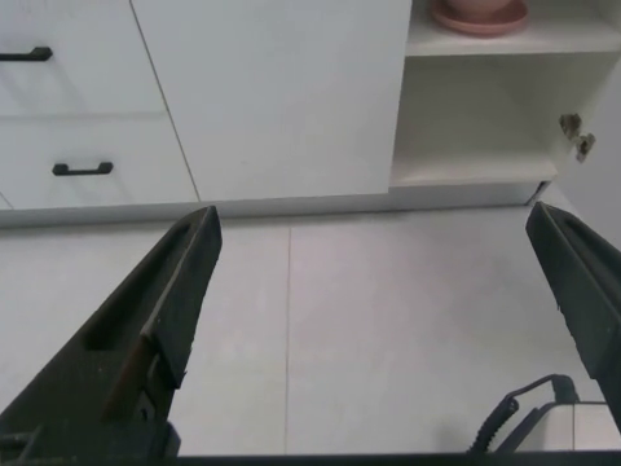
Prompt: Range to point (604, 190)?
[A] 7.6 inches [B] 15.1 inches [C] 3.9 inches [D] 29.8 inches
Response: D

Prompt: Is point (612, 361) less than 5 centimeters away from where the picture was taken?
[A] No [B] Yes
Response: A

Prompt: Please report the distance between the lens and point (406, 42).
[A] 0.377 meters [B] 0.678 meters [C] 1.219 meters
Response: B

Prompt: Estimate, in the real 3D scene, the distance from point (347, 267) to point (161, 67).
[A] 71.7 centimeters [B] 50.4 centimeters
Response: B

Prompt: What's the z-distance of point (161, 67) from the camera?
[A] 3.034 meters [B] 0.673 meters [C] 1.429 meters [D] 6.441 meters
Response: B

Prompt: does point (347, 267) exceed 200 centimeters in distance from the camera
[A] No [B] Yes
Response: A

